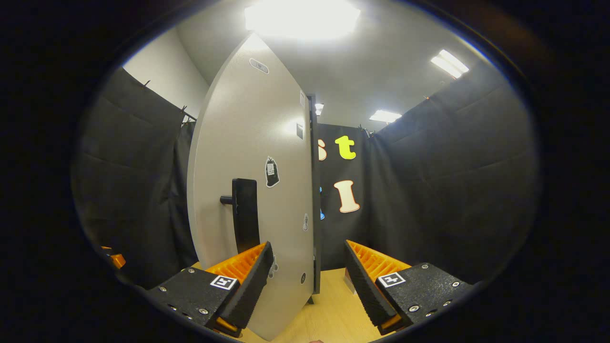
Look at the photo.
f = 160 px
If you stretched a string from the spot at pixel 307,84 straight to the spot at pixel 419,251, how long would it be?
2.82 m

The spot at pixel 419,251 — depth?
0.63 m

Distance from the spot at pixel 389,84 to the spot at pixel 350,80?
0.71 m

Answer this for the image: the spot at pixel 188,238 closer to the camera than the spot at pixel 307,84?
yes

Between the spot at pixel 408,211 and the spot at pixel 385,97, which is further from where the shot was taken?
the spot at pixel 385,97

